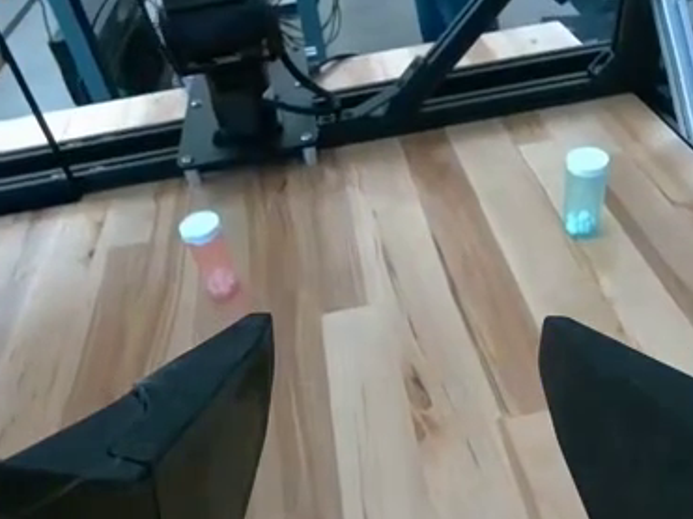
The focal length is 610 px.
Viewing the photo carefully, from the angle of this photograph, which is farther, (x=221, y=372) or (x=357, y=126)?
(x=357, y=126)

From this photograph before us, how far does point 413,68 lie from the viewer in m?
0.518

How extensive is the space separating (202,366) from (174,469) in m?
0.021

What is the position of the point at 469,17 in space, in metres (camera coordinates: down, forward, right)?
(-0.196, 0.480, 0.100)

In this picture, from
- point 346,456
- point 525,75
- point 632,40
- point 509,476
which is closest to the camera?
point 509,476

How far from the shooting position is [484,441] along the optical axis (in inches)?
12.59

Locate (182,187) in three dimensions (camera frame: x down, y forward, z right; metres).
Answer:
(-0.064, 0.542, -0.146)

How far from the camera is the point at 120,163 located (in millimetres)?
556

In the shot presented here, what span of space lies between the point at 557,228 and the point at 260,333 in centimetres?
37.4

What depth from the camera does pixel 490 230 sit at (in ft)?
1.439

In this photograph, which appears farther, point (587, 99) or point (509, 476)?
point (587, 99)

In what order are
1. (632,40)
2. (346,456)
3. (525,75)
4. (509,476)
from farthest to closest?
1. (525,75)
2. (632,40)
3. (346,456)
4. (509,476)

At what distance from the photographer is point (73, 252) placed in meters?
0.495

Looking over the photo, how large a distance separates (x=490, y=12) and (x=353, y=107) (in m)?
0.155

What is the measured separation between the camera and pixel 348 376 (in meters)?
0.364

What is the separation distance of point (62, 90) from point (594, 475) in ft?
8.265

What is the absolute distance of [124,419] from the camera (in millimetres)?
67

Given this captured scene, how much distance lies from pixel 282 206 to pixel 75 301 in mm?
171

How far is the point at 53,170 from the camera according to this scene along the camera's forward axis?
563mm

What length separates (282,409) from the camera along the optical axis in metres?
0.354

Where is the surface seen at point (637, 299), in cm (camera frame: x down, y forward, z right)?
(2.5, 37.1, 18.2)
